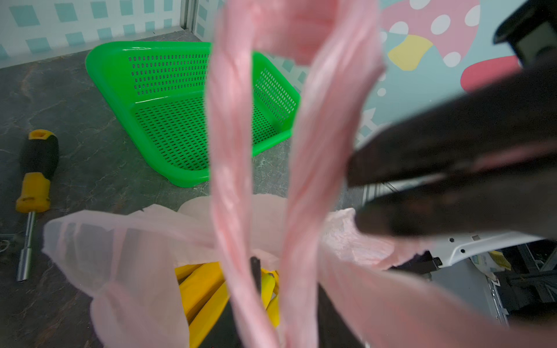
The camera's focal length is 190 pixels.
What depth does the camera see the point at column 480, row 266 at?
65.4 centimeters.

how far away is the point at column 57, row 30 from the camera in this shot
37.6 centimeters.

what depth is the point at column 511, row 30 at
8.0 centimeters.

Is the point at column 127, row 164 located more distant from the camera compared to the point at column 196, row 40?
No.

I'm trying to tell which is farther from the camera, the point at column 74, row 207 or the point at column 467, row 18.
The point at column 467, row 18.

